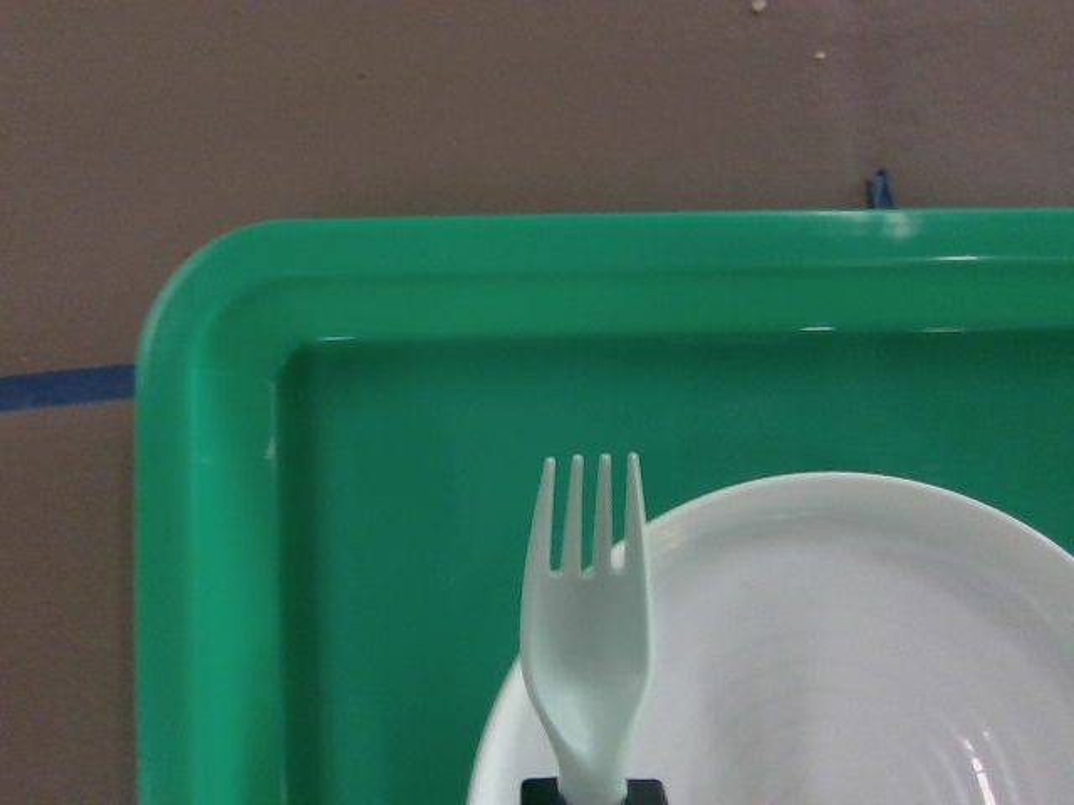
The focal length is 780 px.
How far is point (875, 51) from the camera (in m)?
0.231
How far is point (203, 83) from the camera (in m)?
0.224
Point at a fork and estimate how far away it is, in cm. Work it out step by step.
Position in the image: (588, 586)
Opposite edges: (521, 628), (648, 628)
Size in pixels = 648 - 521 = 127 px
Physical size ≈ 2.4 cm
Depth = focal length * physical size / size in pixels = 780 * 2.4 / 127 = 14.7 cm
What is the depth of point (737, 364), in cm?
21.7
